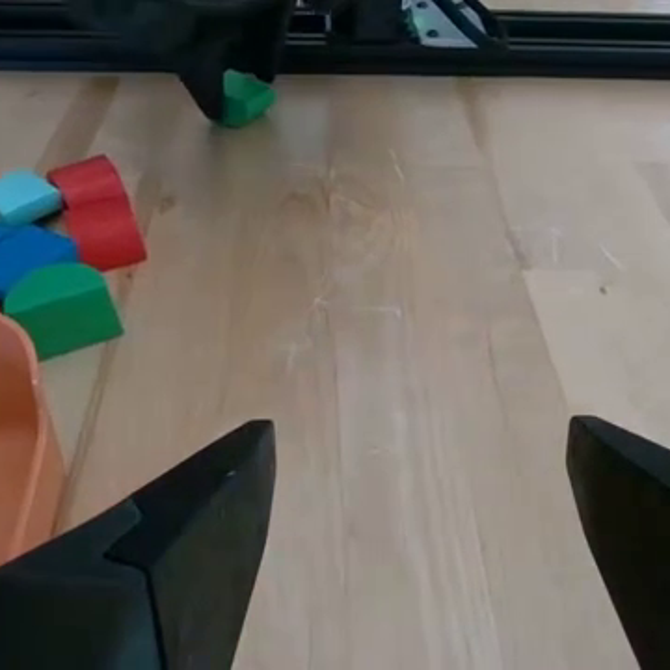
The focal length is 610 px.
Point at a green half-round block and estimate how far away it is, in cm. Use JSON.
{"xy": [58, 304], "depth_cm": 23.4}
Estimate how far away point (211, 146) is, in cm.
36.1
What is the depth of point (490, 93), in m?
0.42
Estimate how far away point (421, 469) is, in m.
0.22
